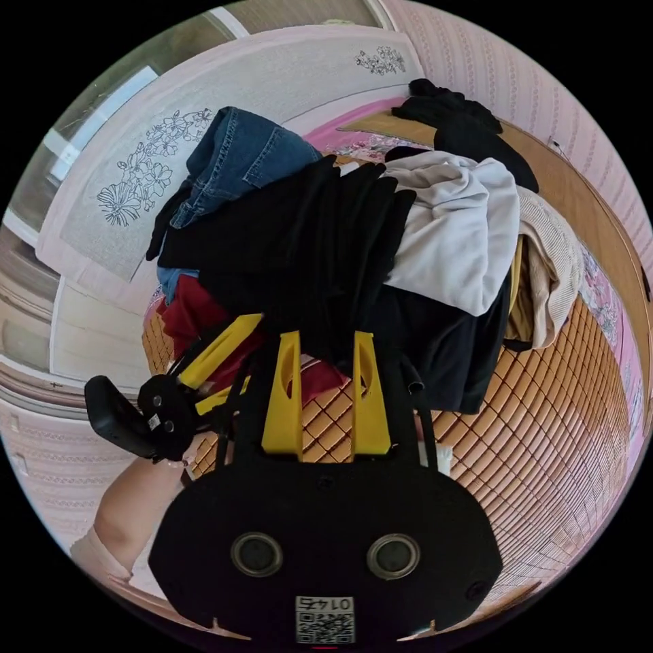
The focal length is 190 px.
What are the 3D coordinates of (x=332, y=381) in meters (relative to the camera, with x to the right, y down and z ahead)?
(0.009, 0.053, 0.203)

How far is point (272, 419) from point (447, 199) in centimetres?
16.6

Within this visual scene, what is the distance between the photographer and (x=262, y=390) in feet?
0.255

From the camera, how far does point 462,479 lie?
140 millimetres

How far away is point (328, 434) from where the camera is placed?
0.628ft

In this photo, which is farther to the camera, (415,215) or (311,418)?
(311,418)

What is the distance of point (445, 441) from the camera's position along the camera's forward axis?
16.1 cm

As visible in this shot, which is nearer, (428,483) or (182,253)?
(428,483)

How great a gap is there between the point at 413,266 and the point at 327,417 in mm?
170

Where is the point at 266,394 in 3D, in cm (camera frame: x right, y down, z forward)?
(-2.4, 2.6, 7.6)

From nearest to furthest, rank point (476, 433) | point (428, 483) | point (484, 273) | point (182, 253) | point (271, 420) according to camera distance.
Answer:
1. point (428, 483)
2. point (271, 420)
3. point (484, 273)
4. point (476, 433)
5. point (182, 253)

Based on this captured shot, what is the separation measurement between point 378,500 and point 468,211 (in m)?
0.160

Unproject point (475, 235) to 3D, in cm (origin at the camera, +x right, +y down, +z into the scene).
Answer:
(9.8, -6.2, 9.0)

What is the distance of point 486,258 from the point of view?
0.295ft

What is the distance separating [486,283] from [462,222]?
4.3 cm

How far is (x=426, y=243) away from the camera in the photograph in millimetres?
100

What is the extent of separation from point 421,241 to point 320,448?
215 millimetres

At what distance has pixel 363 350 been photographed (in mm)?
97

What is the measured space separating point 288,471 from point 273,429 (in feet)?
0.065

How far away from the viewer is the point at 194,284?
8.48 inches

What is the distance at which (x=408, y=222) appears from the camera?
0.108 meters

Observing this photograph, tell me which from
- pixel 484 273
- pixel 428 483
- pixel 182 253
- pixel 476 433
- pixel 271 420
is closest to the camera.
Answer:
pixel 428 483

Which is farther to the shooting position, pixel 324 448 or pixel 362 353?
pixel 324 448
